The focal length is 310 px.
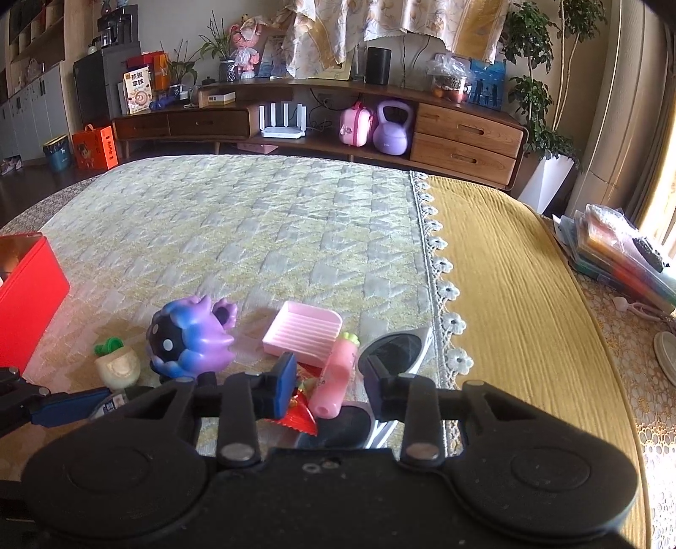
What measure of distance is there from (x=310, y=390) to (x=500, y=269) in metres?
0.23

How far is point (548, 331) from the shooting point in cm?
22.2

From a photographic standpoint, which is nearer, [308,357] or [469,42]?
[308,357]

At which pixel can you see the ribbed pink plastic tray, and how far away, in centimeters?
(302, 334), 20.3 centimeters

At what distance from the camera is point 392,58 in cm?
131.7

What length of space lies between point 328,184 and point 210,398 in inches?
13.53

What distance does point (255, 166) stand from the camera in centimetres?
41.7

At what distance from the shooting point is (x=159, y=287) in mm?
235

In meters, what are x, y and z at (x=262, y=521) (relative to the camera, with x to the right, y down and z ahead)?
(-0.011, 0.036, 0.038)

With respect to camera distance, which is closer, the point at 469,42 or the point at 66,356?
the point at 66,356

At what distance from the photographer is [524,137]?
3.626 feet

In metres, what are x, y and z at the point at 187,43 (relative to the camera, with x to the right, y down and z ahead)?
(-0.954, -1.618, 1.445)

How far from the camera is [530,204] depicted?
1.32 m

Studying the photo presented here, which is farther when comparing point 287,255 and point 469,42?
point 469,42

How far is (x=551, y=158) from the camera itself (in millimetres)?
1101

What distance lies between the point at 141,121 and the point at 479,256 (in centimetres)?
213.5

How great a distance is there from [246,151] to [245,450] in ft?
6.35

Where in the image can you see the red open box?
(28, 295)

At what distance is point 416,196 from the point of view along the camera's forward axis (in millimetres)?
374
